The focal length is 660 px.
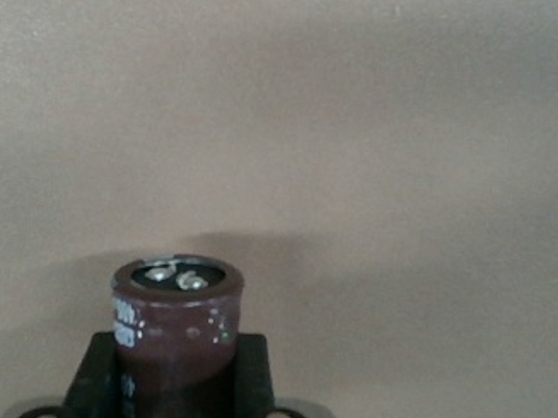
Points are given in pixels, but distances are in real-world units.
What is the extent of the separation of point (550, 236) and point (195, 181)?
0.333 feet

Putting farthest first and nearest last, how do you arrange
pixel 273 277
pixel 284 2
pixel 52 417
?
1. pixel 273 277
2. pixel 284 2
3. pixel 52 417

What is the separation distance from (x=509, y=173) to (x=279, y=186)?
2.53 inches

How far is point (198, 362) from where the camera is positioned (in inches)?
5.64

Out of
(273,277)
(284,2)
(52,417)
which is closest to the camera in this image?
(52,417)

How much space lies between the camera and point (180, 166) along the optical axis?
180 millimetres

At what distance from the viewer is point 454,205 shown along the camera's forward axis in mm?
191

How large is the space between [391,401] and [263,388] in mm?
77

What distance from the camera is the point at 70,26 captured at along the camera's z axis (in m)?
0.167

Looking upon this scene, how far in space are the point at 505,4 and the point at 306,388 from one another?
0.122m

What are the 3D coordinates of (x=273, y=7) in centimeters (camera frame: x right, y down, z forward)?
(-0.1, -5.3, 17.1)

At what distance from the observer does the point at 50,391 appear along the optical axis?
0.194 m

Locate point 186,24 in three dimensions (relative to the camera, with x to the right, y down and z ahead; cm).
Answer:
(-2.4, -4.9, 17.0)

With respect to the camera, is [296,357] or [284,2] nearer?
[284,2]

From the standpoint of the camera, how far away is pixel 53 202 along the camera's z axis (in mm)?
179

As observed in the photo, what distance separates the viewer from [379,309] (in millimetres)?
197

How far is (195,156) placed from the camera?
0.590ft

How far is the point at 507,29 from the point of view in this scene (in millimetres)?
179

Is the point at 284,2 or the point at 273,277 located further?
the point at 273,277

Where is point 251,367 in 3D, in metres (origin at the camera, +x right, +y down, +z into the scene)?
(-0.006, 0.034, 0.147)

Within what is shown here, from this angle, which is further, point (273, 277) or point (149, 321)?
point (273, 277)
